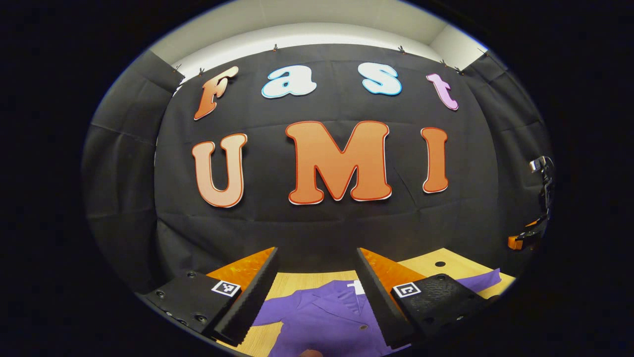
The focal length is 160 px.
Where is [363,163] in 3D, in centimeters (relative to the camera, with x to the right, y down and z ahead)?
(17.3, -8.0, 55.8)

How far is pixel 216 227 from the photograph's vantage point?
2.033 ft

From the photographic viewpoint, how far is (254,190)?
594mm

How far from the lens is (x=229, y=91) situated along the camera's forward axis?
0.575 m

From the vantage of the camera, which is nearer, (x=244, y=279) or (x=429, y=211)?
(x=244, y=279)

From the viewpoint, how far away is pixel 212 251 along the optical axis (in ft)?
2.085

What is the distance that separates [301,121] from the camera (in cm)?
56.4

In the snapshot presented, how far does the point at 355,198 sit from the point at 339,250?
268 millimetres

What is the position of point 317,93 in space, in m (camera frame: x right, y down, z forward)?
(0.007, -0.417, 0.555)

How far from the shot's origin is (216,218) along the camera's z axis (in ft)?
2.024

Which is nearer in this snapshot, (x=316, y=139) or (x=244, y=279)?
(x=244, y=279)

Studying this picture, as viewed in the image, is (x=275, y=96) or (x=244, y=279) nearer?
(x=244, y=279)

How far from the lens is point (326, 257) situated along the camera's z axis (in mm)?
628

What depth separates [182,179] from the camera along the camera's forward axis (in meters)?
0.597

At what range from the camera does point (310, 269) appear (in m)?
0.650

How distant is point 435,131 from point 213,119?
1.039 meters

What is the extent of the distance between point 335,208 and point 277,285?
47.8 centimetres

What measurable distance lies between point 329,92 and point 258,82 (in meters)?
0.340

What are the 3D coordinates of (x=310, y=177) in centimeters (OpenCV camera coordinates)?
(-1.9, -2.2, 57.3)

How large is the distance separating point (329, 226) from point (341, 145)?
1.159ft

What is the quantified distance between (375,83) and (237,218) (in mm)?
913
